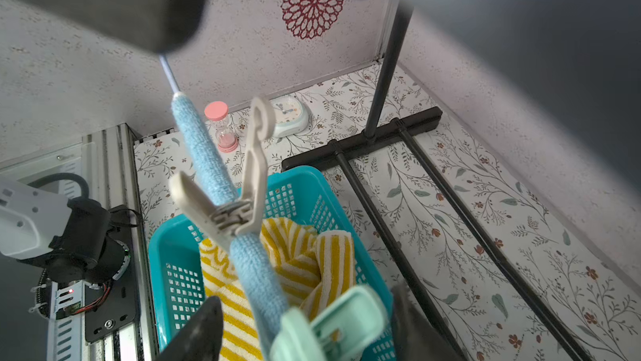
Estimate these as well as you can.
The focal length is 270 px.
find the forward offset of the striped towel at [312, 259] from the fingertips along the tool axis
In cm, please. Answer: 19.9 centimetres.
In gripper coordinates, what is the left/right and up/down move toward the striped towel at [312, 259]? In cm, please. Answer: Right by 0.3 centimetres; down by 17.8 centimetres.
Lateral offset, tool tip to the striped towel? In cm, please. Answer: Right by 0.3 centimetres.
